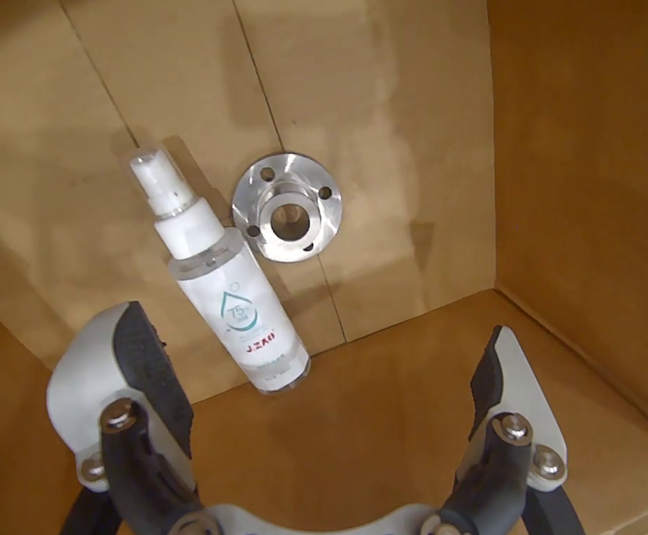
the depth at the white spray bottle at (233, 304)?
16.7 centimeters
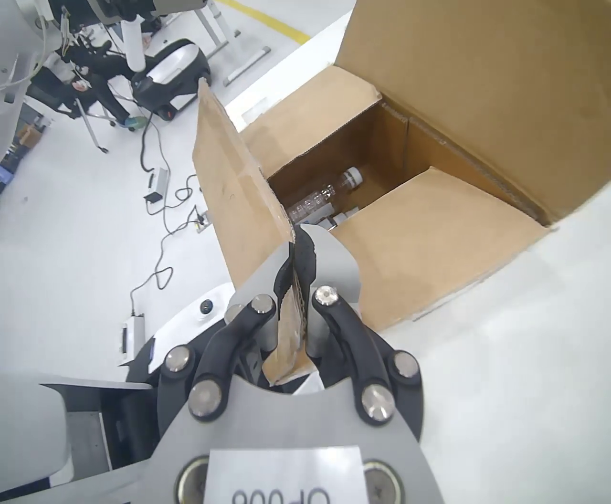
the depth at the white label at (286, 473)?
4.6 centimeters
